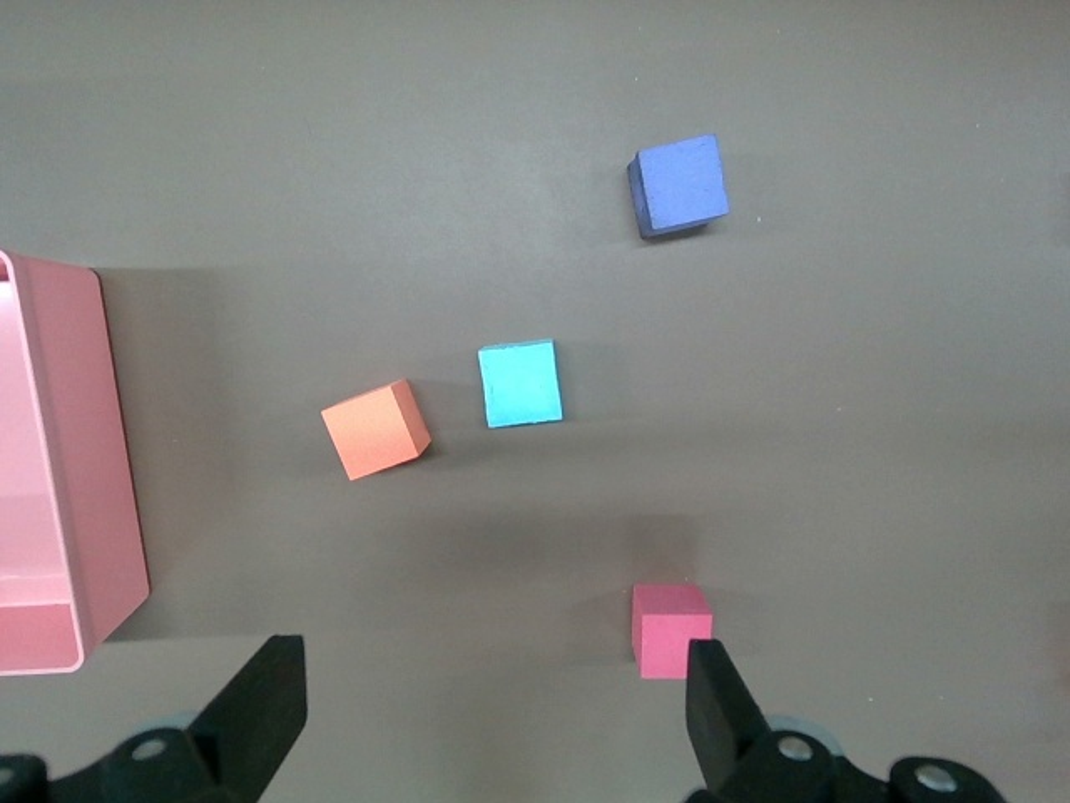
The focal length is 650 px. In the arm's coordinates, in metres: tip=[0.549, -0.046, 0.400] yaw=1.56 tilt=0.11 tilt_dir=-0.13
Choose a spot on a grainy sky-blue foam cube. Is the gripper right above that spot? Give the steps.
Grainy sky-blue foam cube: at (522, 392)
Where the gripper would land: (532, 403)
Gap right in the picture ≈ -0.007 m
Gap up in the picture ≈ 0.010 m
Picture right, in the arm's axes = (cos(yaw), sin(yaw)) = (cos(1.56), sin(1.56)) = (0.011, 1.000)
Picture up, in the arm's axes = (-sin(yaw), cos(yaw)) = (-1.000, 0.011)
Move = gap right × picture right + gap up × picture up = -0.007 × (0.011, 1.000) + 0.010 × (-1.000, 0.011) = (-0.010, -0.007) m
New position = tip + move = (0.549, -0.046) + (-0.010, -0.007) = (0.539, -0.053) m
Distance to move = √((-0.010)² + (-0.007)²) = 0.012 m
Lined up (within 0.02 m)? 0.012 < 0.02, so yes
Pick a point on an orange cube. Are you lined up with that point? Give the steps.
Orange cube: at (377, 427)
Where the gripper would land: (532, 403)
Gap right in the picture ≈ -0.121 m
Gap up in the picture ≈ -0.015 m
Picture right, in the arm's axes = (cos(yaw), sin(yaw)) = (cos(1.56), sin(1.56)) = (0.011, 1.000)
Picture up, in the arm's axes = (-sin(yaw), cos(yaw)) = (-1.000, 0.011)
Move = gap right × picture right + gap up × picture up = -0.121 × (0.011, 1.000) + (-0.015) × (-1.000, 0.011) = (0.014, -0.121) m
New position = tip + move = (0.549, -0.046) + (0.014, -0.121) = (0.563, -0.167) m
Distance to move = √(0.014² + (-0.121)²) = 0.122 m
Lined up (within 0.02 m)? 0.122 ≥ 0.02, so no
